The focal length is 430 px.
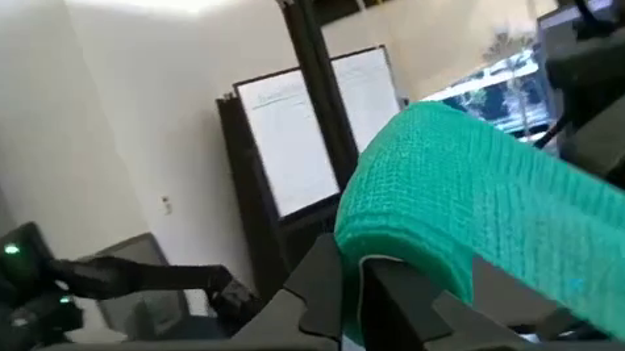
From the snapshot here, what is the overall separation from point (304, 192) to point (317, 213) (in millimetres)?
175

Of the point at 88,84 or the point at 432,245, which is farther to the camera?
the point at 88,84

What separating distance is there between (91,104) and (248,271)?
5.012 ft

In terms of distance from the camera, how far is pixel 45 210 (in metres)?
2.814

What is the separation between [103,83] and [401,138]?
2784 mm

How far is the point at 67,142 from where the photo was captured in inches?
103.35

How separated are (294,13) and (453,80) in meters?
2.809

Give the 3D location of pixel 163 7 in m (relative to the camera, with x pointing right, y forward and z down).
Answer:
(-1.064, 3.022, -1.205)

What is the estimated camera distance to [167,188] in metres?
2.735

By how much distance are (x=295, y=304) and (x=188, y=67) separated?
3.253m

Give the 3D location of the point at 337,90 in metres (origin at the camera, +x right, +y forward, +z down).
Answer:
(0.034, 0.577, -0.116)

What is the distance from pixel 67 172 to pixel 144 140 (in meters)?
0.535

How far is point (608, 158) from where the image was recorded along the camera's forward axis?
0.635 ft

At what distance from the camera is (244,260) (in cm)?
309.1

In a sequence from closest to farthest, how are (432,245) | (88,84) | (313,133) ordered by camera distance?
(432,245)
(88,84)
(313,133)

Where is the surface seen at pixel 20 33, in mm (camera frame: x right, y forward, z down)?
(-1793, 2573, -871)

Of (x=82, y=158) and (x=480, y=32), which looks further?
(x=480, y=32)

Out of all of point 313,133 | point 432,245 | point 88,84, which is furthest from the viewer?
point 313,133

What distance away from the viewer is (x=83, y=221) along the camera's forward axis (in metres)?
2.713

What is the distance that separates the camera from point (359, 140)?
306.8cm

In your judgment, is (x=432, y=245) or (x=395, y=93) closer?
(x=432, y=245)

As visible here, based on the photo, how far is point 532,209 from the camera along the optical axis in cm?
10.6

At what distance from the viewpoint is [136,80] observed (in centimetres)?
272.0
